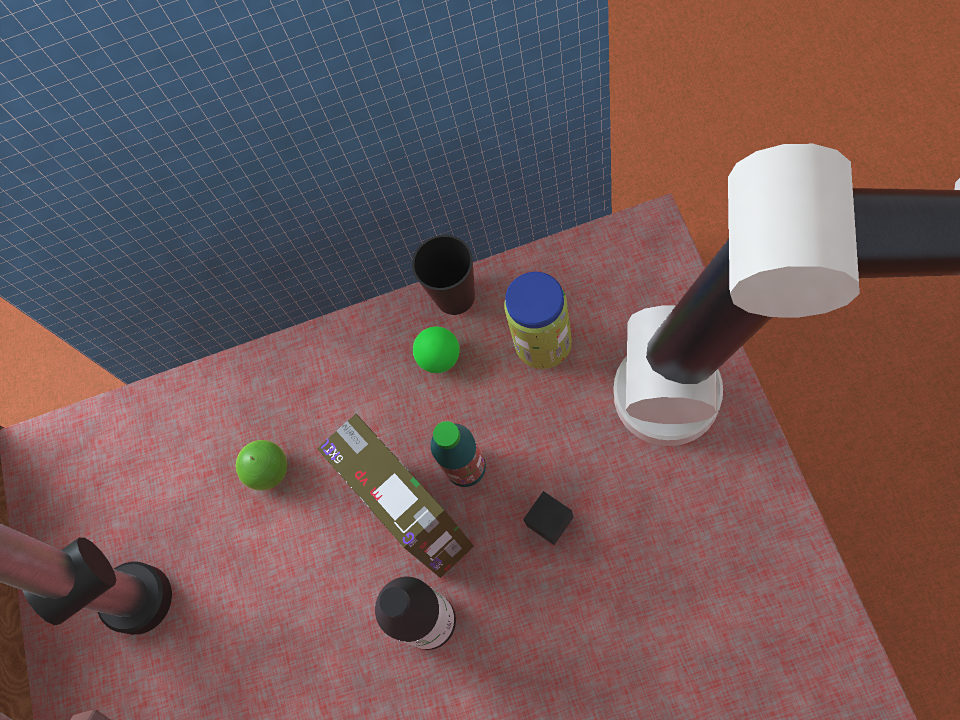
**Question:** distance the block at (548, 518) and the bottle at (415, 613)
Round it. Write numbers in words.
**Answer:** twenty-two centimetres

**Question:** distance the ball at (436, 349) and point (619, 351)
Round it. Write numbers in words.
**Answer:** twenty-four centimetres

**Question:** distance point (186, 86) and the jar at (538, 319)
Round it. Write numbers in words.
**Answer:** fifty-six centimetres

**Question:** distance point (458, 260) and point (261, 444)
Round it. Write numbers in words.
**Answer:** thirty-six centimetres

**Question:** distance point (345, 378) and point (405, 358)
Round it. Write numbers in words.
**Answer:** nine centimetres

